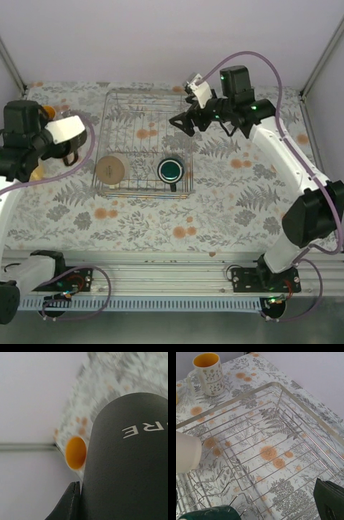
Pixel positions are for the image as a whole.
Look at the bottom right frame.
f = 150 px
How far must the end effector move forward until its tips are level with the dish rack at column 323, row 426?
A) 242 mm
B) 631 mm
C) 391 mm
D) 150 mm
A
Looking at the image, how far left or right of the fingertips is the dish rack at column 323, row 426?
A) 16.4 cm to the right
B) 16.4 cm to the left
A
